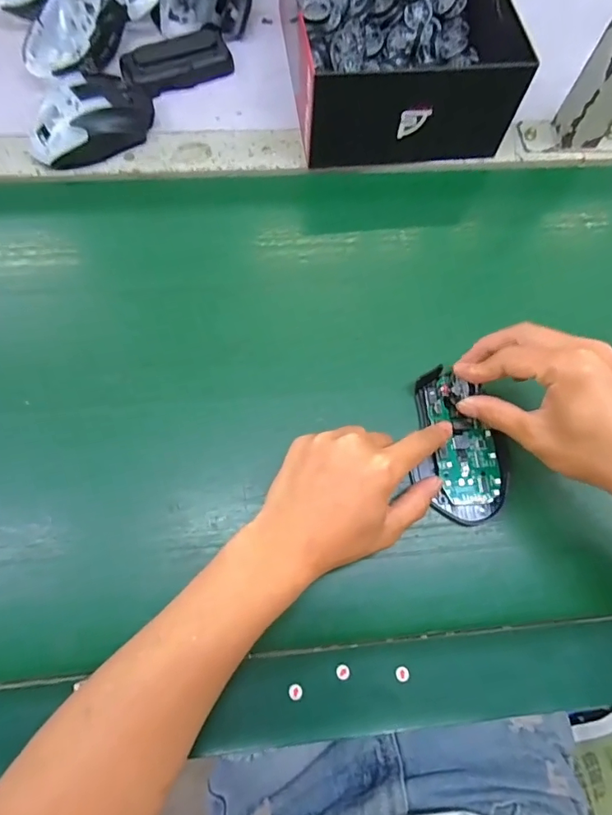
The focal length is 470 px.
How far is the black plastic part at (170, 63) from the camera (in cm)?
46.7
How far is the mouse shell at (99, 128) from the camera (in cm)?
42.8
